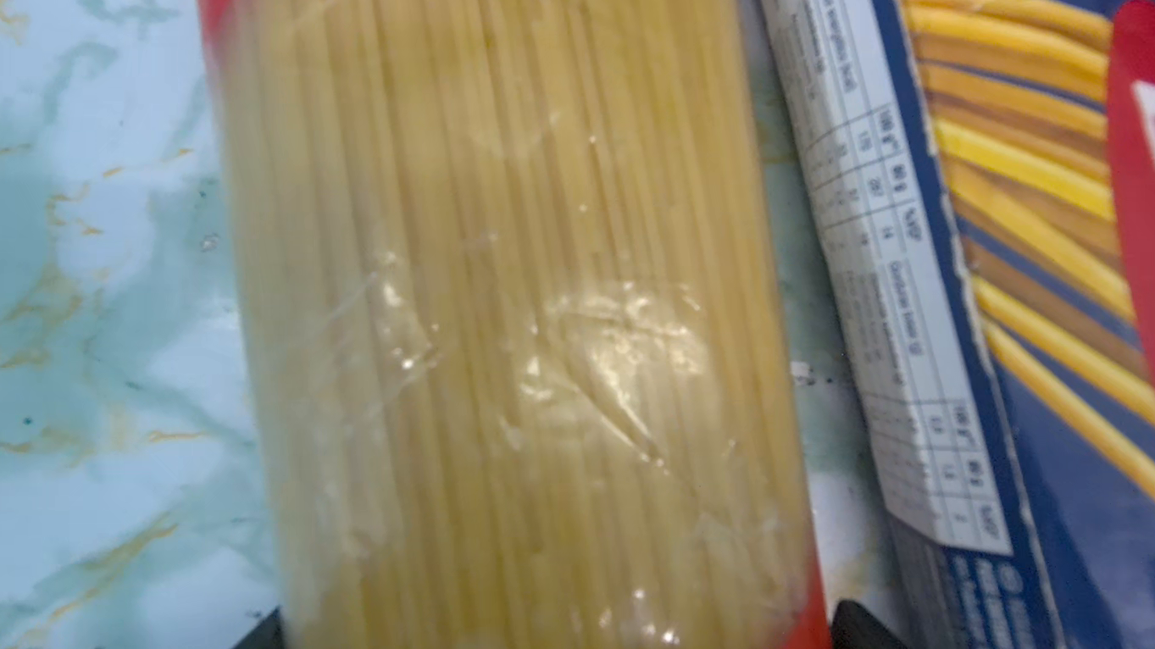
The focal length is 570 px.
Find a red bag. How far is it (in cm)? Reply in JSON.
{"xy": [510, 274], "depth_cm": 7.3}
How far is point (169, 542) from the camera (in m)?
0.097
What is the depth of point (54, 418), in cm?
9.6
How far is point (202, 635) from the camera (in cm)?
9.7
